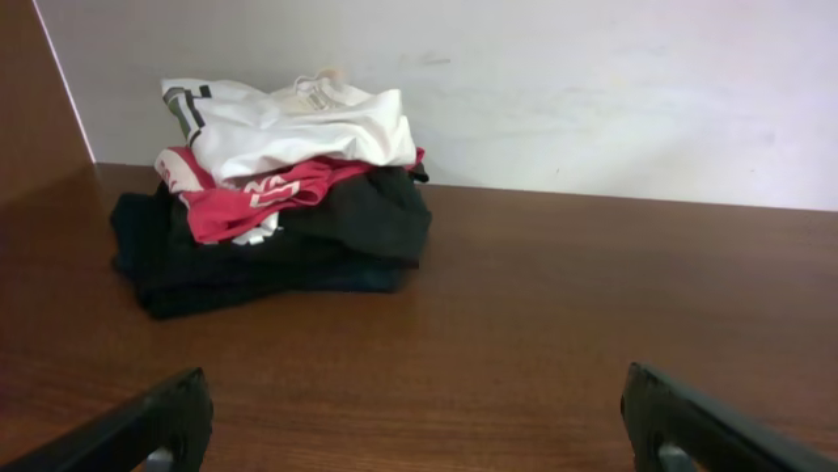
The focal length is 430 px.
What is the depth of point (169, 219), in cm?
36.8
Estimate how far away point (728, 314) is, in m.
0.395
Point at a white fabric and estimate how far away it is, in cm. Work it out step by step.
Position in the image: (318, 118)
Opposite edges: (188, 133), (408, 121)
Size in the image = sqrt((408 - 188)**2 + (133 - 121)**2) = 220 px
Actual size ~ 20.4 cm
Distance = focal length * actual size / size in the image = 430 * 20.4 / 220 = 39.9 cm
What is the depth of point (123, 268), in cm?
40.3
